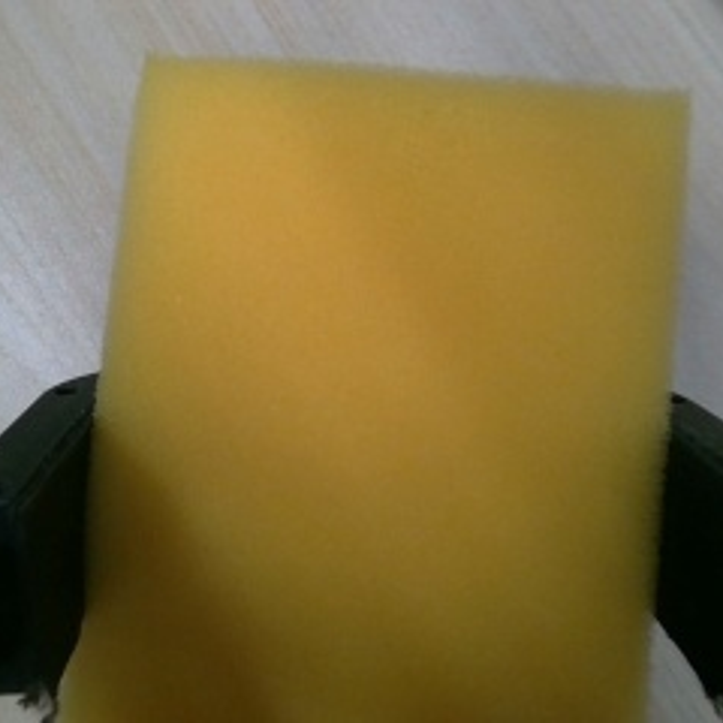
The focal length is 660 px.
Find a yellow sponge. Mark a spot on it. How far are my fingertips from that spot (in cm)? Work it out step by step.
Where the fingertips would meet: pixel (342, 399), depth ≈ 11.2 cm
Yellow sponge: pixel (393, 396), depth ≈ 7.5 cm
Ahead = object depth − fingertip depth = 7.5 − 11.2 = -3.7 cm
Right of the fingertips ≈ 0.3 cm
Down from the fingertips ≈ -0.3 cm
Distance = √(ahead² + right² + down²) = √((-3.7)² + 0.3² + (-0.3)²) = 3.7 cm
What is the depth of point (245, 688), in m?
0.08
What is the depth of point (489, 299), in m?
0.07
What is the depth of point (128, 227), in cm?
8.0
